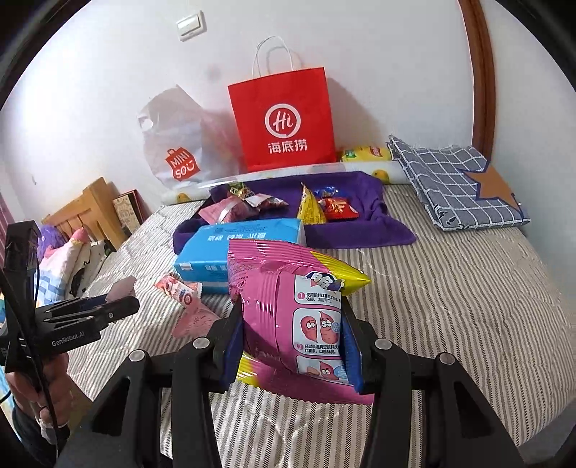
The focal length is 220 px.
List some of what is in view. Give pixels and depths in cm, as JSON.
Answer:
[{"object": "puffy magenta-and-yellow chip bag", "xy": [288, 310], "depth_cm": 9.8}]

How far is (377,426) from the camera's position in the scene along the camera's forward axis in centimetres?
3.7

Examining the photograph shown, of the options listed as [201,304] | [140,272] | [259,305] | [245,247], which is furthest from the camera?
[140,272]

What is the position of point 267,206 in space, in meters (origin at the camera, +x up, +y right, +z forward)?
(0.050, -0.036, 0.397)

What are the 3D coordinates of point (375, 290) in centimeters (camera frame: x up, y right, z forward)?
(-6.4, 10.1, 23.6)

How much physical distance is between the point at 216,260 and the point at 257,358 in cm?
15.7

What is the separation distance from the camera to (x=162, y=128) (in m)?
0.433

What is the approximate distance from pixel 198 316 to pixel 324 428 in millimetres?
167

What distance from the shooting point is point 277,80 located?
40.3 centimetres

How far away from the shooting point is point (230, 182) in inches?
19.82

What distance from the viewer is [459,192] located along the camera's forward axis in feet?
1.083

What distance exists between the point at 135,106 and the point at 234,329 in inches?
33.28

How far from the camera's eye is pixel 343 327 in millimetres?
95

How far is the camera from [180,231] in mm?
359

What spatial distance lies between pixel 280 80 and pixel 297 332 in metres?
0.492

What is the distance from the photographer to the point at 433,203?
0.306 m

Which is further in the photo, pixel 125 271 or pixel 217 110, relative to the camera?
pixel 217 110
